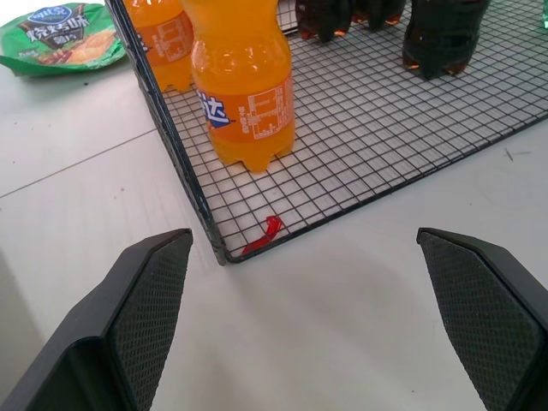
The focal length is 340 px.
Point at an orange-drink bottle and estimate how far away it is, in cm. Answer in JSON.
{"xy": [241, 51], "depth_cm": 18.5}
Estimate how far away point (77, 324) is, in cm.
6.0
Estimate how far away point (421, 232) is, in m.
0.105
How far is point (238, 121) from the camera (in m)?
0.214
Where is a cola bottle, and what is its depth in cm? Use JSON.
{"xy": [442, 34], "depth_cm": 26.9}
